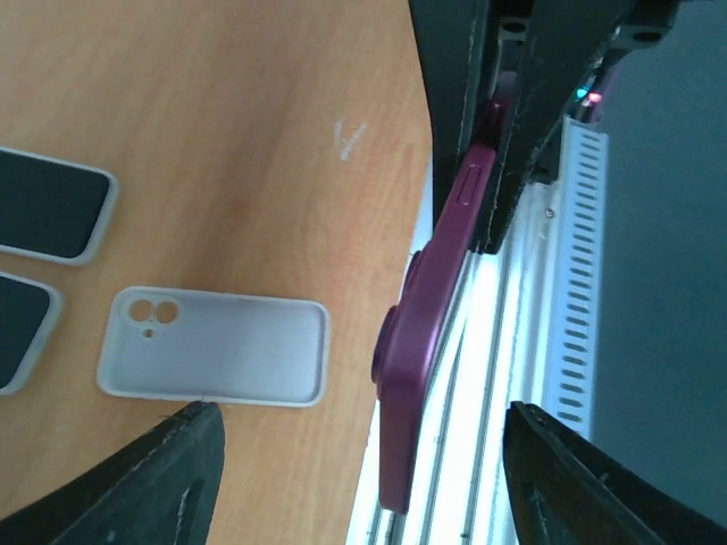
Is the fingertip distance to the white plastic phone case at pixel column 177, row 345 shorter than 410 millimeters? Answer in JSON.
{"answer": true}

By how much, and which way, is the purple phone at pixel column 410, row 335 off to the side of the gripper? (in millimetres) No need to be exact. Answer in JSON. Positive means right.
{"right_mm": 8}

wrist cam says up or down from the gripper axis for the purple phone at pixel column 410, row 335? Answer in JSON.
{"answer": "up"}

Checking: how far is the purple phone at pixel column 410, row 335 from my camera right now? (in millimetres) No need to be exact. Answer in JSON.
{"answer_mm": 76}

